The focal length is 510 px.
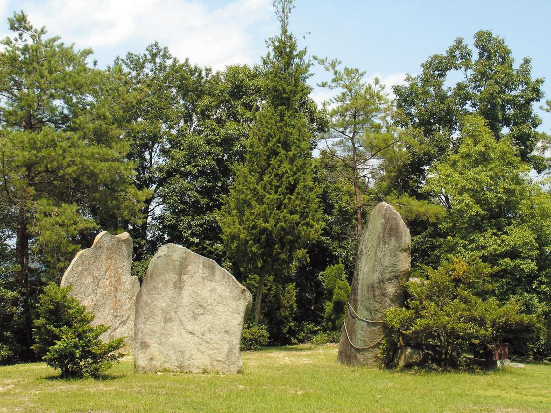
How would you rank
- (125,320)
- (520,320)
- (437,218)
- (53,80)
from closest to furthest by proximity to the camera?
(520,320), (125,320), (53,80), (437,218)

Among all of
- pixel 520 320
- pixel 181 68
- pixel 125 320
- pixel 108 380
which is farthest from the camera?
pixel 181 68

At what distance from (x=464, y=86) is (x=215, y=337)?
61.7 ft

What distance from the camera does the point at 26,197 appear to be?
16625mm

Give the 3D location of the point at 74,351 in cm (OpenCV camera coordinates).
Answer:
(-337, 244, 855)

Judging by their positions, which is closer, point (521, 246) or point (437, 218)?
point (521, 246)

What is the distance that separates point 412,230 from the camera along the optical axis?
74.3 feet

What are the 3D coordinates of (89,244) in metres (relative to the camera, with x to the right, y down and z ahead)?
(-7.65, 1.58, 20.98)

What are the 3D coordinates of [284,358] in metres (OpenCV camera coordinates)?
(0.25, 4.07, 13.59)

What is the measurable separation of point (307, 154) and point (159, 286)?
1002 cm

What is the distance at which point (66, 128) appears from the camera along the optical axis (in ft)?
61.2

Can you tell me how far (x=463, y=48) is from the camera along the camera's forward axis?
2461cm

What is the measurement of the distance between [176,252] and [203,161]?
12.4 m

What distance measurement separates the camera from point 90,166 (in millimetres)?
17078

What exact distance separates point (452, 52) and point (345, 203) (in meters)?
9.19

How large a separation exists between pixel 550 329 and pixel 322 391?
11.0 metres

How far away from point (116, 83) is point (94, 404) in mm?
17300

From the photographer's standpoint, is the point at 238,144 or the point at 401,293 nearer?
the point at 401,293

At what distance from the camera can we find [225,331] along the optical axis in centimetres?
985

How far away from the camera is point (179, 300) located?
990cm

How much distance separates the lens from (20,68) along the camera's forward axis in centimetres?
1756

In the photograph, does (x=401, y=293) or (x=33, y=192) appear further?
(x=33, y=192)

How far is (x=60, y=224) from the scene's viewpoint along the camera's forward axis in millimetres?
16359
